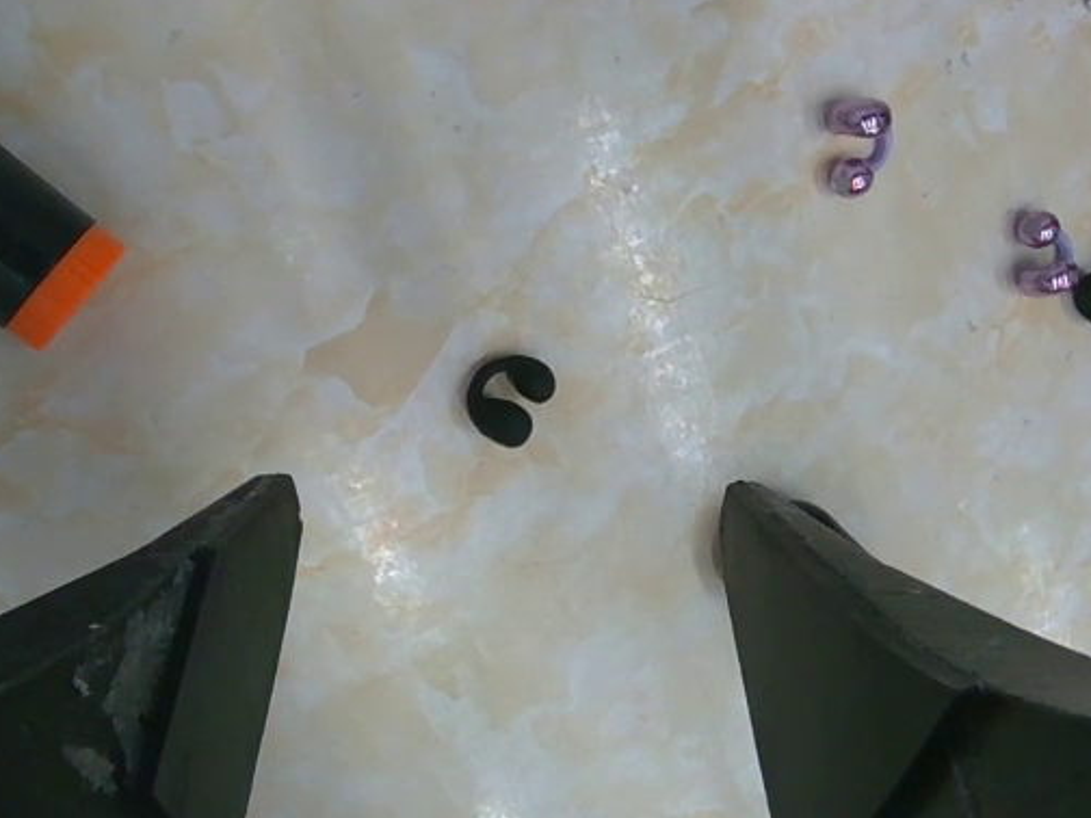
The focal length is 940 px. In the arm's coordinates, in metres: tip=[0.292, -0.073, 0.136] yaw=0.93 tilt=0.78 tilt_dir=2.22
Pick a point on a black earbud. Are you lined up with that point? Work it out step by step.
Black earbud: pixel (496, 416)
Going straight down, the gripper lands at: (385, 399)
Error right in the picture ≈ 0.030 m
Error up in the picture ≈ -0.005 m
Picture right, in the arm's axes = (cos(yaw), sin(yaw)) = (cos(0.93), sin(0.93)) = (0.598, 0.802)
Picture up, in the arm's axes = (-sin(yaw), cos(yaw)) = (-0.802, 0.598)
Move = error right * picture right + error up * picture up = 0.030 * (0.598, 0.802) + (-0.005) * (-0.802, 0.598) = (0.022, 0.021) m
New position = tip + move = (0.292, -0.073) + (0.022, 0.021) = (0.314, -0.052) m
Length of the move = sqrt(0.022^2 + 0.021^2) = 0.030 m
Lined up (within 0.02 m)? 0.030 >= 0.02, so no
